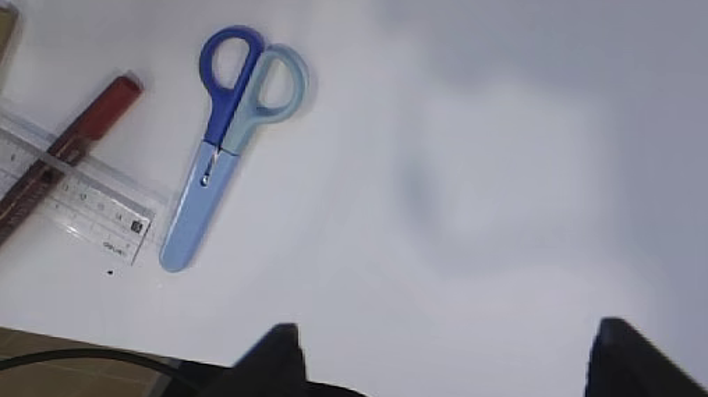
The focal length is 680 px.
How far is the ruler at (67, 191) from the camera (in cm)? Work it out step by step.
Actual span ≈ 3.4 cm
Endpoints: (52, 220), (83, 163)
Span in the image = √((83 − 52)² + (220 − 163)²) = 65 px
Distance = focal length × actual span / span in the image = 680 × 3.4 / 65 = 35.6 cm
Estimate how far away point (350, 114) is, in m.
0.318
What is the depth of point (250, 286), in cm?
33.7
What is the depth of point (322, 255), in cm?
32.9
